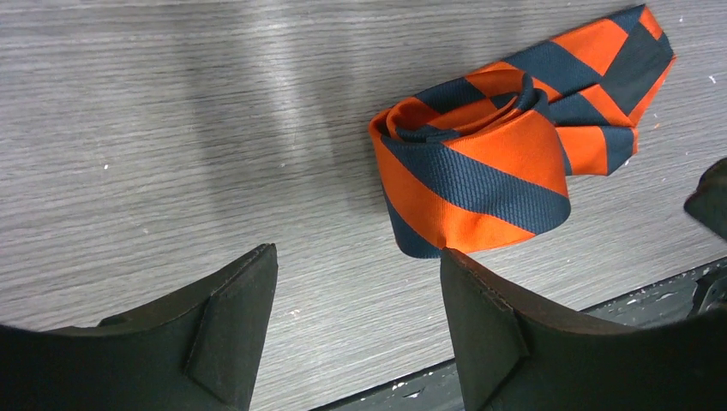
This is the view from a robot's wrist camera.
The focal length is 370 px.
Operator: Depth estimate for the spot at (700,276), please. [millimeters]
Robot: About 355 mm.
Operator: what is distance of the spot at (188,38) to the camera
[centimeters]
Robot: Roughly 13.4 cm.
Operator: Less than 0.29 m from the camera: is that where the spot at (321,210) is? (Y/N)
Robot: Y.
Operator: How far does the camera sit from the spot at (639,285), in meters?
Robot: Estimated at 0.322 m.
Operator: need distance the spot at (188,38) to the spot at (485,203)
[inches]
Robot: I get 4.9 in.
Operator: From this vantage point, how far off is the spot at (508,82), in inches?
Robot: It's 6.3 in away.
